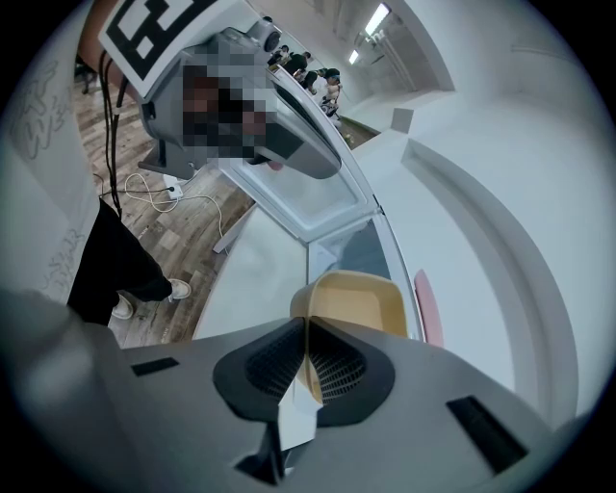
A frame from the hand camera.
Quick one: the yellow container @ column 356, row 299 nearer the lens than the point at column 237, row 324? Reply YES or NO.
YES
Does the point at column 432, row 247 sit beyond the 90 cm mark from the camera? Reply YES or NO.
NO
